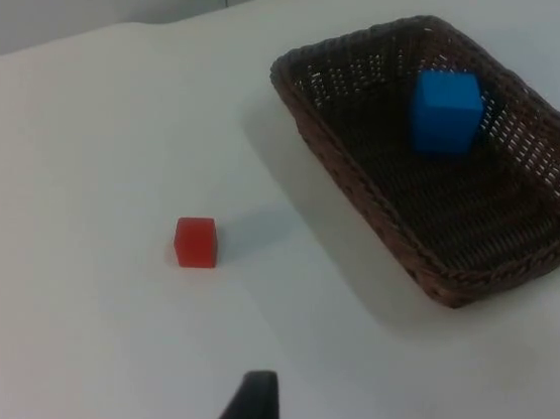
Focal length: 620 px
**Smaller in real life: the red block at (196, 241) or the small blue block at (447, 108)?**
red block

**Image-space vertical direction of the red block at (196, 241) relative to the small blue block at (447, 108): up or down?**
down

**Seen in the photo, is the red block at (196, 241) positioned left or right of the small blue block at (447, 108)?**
left

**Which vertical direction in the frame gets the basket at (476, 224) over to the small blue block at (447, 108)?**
up

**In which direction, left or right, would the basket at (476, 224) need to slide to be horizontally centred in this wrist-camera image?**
left

